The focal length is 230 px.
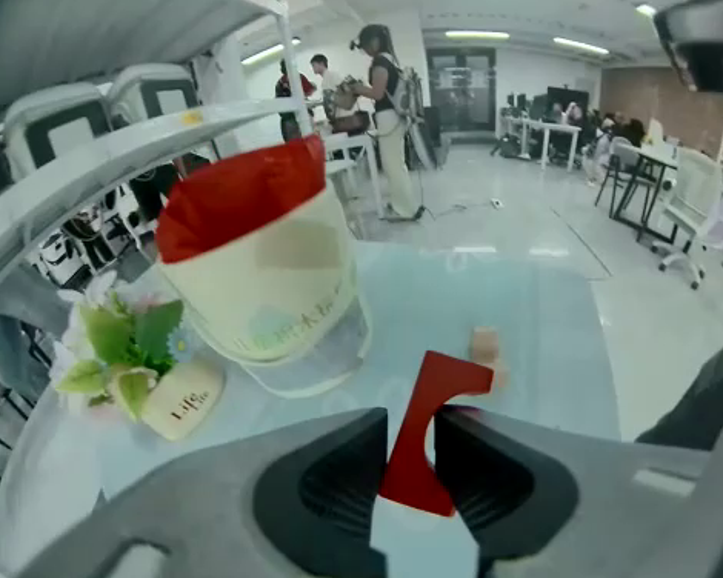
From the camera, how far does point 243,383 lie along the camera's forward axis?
0.296 meters

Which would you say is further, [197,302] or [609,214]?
[609,214]

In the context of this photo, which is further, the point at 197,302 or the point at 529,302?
the point at 529,302

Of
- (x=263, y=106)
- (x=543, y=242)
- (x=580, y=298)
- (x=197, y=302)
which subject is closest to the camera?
(x=197, y=302)

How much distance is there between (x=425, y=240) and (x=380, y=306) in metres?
1.512

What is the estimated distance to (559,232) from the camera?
1.429 meters

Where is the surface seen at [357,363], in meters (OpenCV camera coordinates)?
(-0.006, 0.089, 0.271)

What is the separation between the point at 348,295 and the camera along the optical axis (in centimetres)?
23.1

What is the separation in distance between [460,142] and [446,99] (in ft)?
3.453

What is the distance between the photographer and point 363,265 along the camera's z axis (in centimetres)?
43.9

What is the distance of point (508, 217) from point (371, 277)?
1.961 meters

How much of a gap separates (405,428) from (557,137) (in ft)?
16.581

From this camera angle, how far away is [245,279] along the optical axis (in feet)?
0.523

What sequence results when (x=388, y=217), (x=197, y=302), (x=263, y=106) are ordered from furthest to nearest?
(x=388, y=217) → (x=263, y=106) → (x=197, y=302)

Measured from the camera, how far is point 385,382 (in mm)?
250

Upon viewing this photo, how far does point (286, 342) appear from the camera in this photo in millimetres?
200

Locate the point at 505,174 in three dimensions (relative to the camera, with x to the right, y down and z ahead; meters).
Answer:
(1.993, -1.698, 2.719)

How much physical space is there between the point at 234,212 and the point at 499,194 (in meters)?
2.728

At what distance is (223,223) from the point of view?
0.246 m

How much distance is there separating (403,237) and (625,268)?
171.2cm

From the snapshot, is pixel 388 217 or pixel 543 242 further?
pixel 388 217

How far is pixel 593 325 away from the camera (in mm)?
209

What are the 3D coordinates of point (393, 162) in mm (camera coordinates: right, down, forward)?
(215, -990, 1668)
